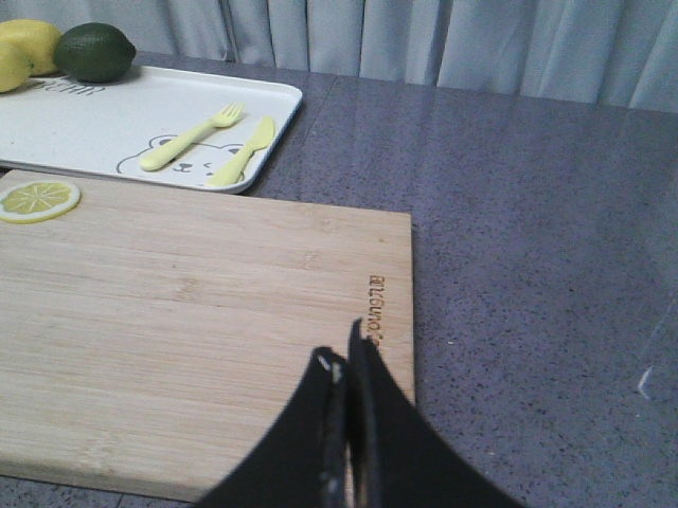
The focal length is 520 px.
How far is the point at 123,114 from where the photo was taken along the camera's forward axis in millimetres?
560

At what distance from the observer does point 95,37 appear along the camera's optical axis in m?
0.595

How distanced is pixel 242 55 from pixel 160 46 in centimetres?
12.2

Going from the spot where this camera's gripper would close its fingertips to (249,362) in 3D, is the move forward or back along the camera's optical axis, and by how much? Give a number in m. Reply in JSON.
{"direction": "forward", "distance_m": 0.165}

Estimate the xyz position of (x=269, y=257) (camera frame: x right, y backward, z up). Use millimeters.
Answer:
(-45, -355, -11)

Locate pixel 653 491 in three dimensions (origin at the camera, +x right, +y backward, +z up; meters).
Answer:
(0.153, -0.253, -0.121)

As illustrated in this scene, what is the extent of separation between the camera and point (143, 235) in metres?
0.367

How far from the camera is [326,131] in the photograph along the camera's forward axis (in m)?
0.573

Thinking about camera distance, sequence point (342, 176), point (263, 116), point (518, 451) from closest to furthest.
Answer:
point (518, 451) < point (342, 176) < point (263, 116)

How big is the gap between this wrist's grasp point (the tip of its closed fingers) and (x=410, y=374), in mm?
174

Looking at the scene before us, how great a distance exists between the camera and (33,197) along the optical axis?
0.389 metres

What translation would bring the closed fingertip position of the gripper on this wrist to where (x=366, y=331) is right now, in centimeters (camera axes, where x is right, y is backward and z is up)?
(1.5, -18.9, -2.1)

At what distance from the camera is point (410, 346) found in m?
0.298

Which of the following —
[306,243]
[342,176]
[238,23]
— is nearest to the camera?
[306,243]

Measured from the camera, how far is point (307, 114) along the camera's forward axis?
60.6 centimetres

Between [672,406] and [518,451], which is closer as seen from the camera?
[518,451]

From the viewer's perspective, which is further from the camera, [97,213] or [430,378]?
[97,213]

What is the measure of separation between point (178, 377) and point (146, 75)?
50.1 centimetres

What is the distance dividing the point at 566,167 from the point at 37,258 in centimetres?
47.9

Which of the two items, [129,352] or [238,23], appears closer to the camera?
[129,352]

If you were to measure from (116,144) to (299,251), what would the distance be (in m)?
0.251

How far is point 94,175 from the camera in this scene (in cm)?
43.5

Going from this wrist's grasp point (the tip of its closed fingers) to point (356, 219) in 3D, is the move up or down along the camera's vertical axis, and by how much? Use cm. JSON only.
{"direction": "up", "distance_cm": 4.9}

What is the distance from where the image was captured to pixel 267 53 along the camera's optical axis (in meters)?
0.734

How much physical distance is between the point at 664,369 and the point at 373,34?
0.534 m

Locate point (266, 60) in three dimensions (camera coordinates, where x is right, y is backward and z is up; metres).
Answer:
(-0.097, -0.738, 0.255)

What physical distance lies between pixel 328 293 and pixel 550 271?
176 mm
